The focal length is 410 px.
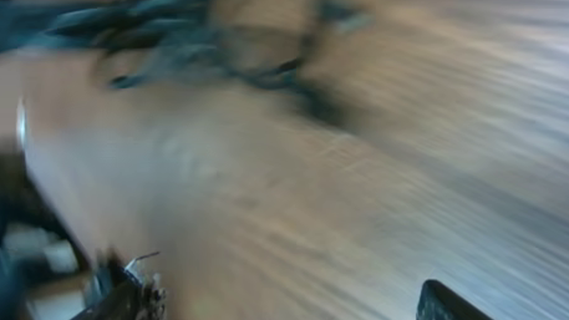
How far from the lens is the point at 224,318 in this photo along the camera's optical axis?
1.197 ft

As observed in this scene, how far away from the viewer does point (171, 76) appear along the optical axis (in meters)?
0.386

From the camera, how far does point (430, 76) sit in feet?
0.679

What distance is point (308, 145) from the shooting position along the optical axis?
0.892 feet

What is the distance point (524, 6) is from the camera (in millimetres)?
173

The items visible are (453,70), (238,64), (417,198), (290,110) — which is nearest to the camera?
(453,70)

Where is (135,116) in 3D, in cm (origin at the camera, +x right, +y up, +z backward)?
(-16.5, 4.8, -44.7)

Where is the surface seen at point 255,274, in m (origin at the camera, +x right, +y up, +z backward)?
(-0.023, -0.092, -0.326)

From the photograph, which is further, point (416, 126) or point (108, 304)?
point (416, 126)

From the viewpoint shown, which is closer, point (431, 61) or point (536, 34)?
point (536, 34)

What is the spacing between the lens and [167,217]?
16.47 inches

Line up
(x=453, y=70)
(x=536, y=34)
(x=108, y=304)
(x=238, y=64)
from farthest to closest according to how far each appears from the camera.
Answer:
1. (x=238, y=64)
2. (x=453, y=70)
3. (x=536, y=34)
4. (x=108, y=304)

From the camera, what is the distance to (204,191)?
1.196 ft

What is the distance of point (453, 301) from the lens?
79 millimetres

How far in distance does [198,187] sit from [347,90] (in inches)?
7.34

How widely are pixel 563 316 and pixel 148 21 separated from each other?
249 mm

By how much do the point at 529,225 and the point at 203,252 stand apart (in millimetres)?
276

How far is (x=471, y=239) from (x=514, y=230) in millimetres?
21

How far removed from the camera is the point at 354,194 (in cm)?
25.0

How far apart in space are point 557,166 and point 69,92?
1.993ft

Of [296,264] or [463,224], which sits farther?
[296,264]

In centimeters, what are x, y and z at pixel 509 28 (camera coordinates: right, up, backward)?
(10.2, 6.0, -17.8)

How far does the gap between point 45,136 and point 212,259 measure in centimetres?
49.1
